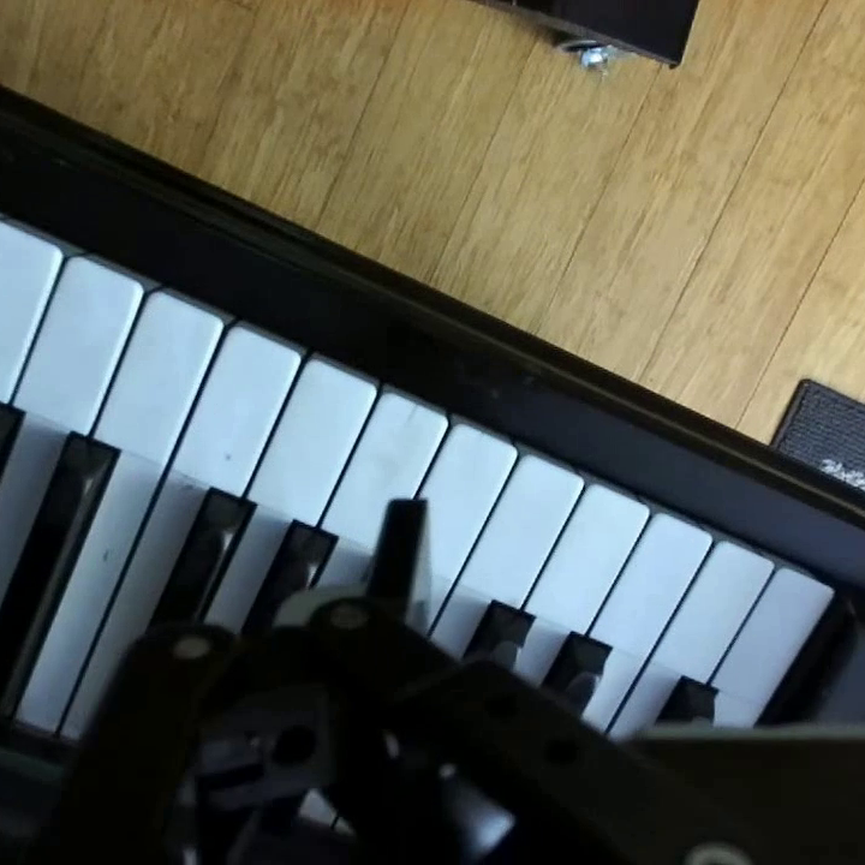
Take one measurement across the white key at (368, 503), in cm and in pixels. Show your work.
True size ≈ 6.4 cm
Edges: (328, 584), (418, 403)
Size in the image = √((418 − 328)² + (584 − 403)²) = 202 px
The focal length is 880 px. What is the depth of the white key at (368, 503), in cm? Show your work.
Distance = focal length × true size ÷ size in the image = 880 × 6.4 ÷ 202 = 27.9 cm
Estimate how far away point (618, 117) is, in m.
0.95
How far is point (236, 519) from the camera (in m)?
0.26
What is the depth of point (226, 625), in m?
0.28
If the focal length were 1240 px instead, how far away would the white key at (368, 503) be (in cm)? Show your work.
Distance = focal length × true size ÷ size in the image = 1240 × 6.4 ÷ 202 = 39.3 cm
